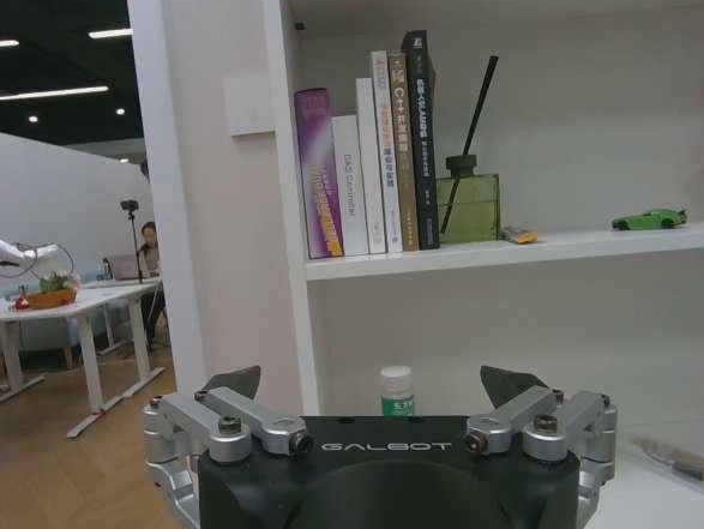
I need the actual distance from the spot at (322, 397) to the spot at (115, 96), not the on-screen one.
247.3in
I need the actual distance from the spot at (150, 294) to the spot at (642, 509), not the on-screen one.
173.2in
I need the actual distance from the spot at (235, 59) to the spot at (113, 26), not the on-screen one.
228.4in
